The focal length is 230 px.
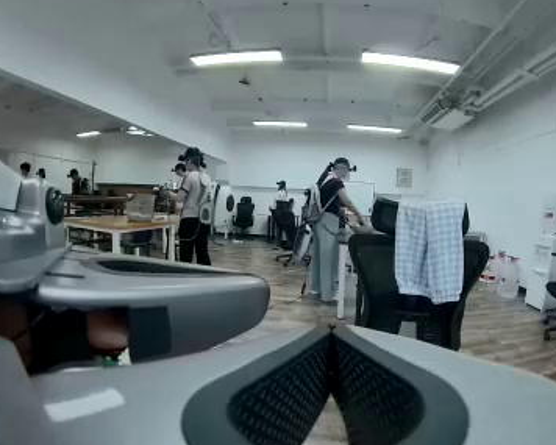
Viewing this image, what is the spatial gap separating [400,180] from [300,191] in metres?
2.402

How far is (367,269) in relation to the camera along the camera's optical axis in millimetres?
858

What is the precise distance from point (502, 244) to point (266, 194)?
4.964m

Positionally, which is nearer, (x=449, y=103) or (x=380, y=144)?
(x=449, y=103)

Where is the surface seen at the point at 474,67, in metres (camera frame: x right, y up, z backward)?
(2.865, 2.404, -2.348)

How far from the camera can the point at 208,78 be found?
4.227m

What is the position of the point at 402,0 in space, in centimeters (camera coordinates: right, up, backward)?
(128.5, 260.2, -181.0)

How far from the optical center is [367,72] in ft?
10.312

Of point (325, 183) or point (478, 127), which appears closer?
point (325, 183)

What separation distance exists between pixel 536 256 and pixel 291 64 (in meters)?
4.444

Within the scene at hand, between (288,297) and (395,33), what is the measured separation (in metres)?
3.735

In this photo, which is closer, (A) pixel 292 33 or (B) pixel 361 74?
(A) pixel 292 33

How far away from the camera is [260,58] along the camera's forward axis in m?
2.496

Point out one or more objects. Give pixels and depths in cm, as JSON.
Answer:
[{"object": "checked garment", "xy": [433, 250], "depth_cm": 54.2}]

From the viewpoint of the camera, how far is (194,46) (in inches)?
128.68

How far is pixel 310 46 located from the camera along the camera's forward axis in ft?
10.115

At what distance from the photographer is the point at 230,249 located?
494.6 centimetres

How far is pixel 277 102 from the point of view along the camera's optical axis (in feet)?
16.445
